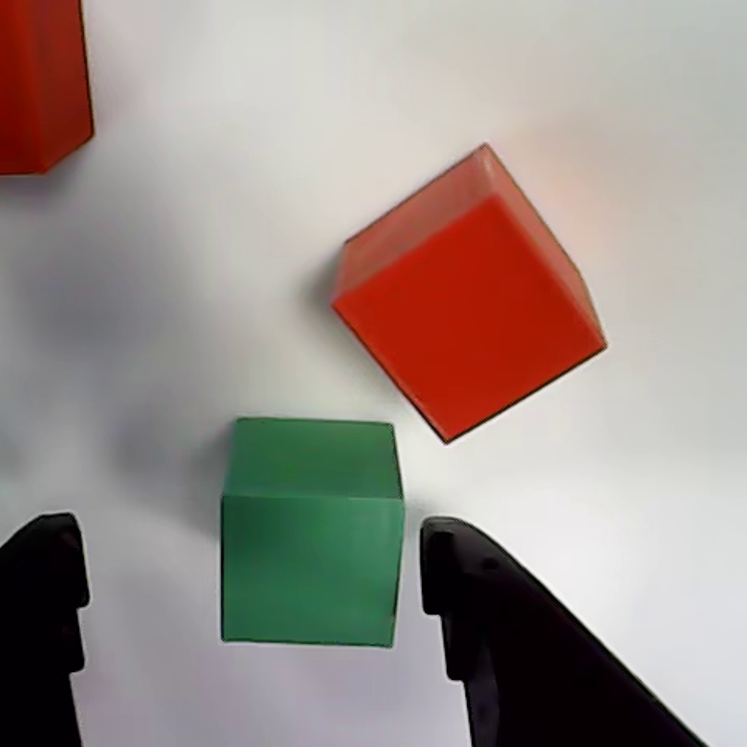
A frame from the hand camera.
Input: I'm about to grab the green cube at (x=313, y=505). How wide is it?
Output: 0.8 in
